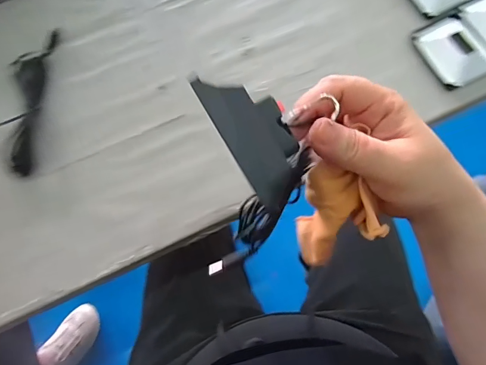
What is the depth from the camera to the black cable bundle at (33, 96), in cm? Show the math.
Edges: (54, 29), (24, 177)
True size parallel to the image plane ≈ 15.2 cm
Apparent size = sqrt((54 - 24)^2 + (177 - 29)^2) = 151 px
Focal length ≈ 360 px
Depth = focal length * true size / apparent size = 360 * 15.2 / 151 = 36.2 cm
